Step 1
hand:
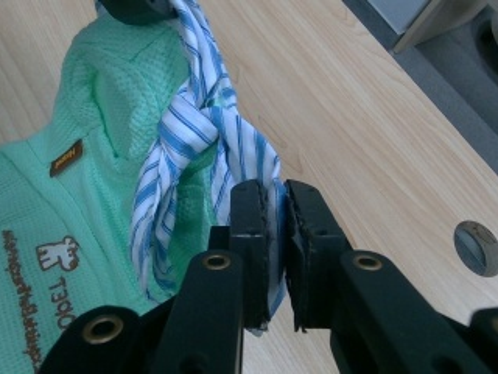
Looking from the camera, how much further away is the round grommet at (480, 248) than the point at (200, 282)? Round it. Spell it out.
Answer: Twenty-two centimetres.
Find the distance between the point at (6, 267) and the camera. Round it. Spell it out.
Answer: Nineteen centimetres.
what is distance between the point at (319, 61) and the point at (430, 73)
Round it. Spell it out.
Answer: One hundred twelve centimetres.
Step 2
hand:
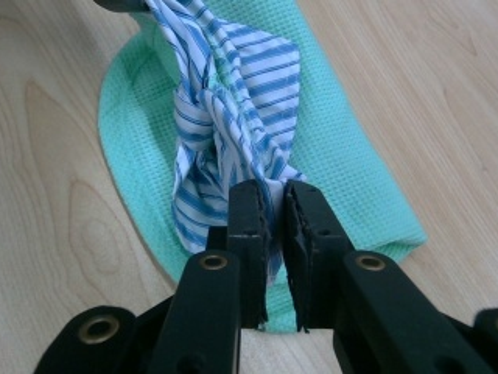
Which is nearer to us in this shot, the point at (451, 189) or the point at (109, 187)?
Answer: The point at (109, 187).
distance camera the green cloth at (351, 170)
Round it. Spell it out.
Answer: Sixteen centimetres.
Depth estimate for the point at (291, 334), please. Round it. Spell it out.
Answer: Fifteen centimetres.
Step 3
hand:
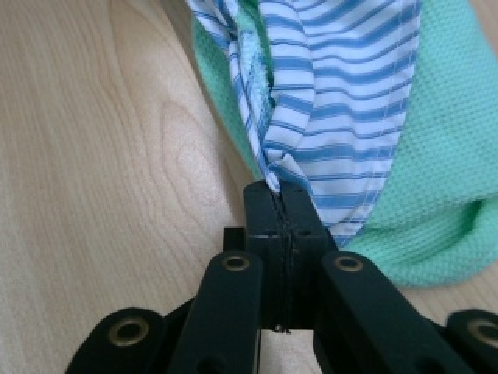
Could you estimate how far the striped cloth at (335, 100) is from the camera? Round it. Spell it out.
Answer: Ten centimetres.
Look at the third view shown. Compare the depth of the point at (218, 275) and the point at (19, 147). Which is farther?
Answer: The point at (19, 147).
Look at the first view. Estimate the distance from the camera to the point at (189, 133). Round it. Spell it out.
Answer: Nine centimetres.
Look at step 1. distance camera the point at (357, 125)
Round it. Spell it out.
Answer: Thirty-one centimetres.
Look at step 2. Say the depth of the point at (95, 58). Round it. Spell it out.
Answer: Seventeen centimetres.
